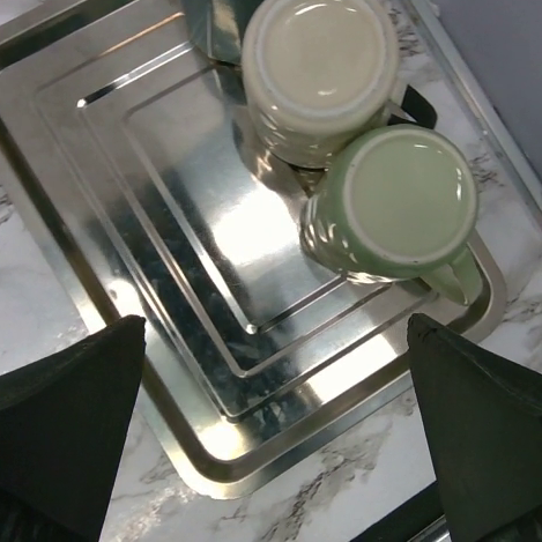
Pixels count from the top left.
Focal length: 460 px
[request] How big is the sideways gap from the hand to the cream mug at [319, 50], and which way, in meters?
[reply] 0.021 meters to the right to line up with the cream mug at [319, 50].
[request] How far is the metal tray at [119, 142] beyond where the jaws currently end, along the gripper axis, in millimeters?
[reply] Approximately 185 millimeters.
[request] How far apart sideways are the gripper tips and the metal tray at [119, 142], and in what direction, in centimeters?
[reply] 11.2 centimeters to the left, roughly.
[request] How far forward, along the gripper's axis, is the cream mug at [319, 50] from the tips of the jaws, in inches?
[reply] 6.1 inches along the approach axis.
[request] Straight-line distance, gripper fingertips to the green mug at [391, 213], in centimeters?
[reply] Roughly 11.2 centimeters.
